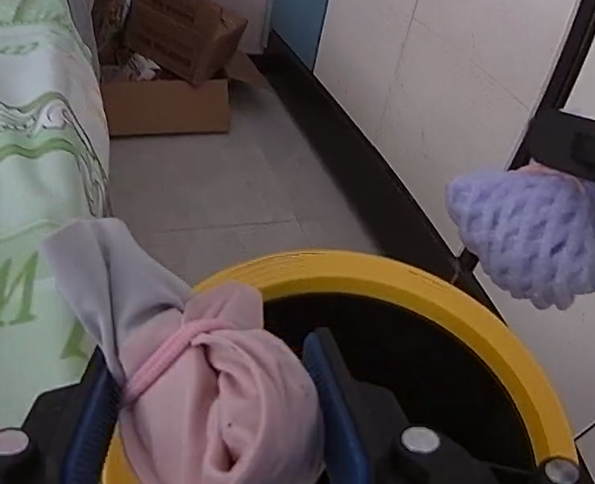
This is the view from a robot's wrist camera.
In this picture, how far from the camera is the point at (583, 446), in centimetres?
64 centimetres.
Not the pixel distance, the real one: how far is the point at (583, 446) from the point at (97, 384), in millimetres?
805 millimetres.
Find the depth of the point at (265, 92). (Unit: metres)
1.62 metres.
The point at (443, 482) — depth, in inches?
3 inches.
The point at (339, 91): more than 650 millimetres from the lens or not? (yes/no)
Yes.
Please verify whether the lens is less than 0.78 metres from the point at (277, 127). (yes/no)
No.
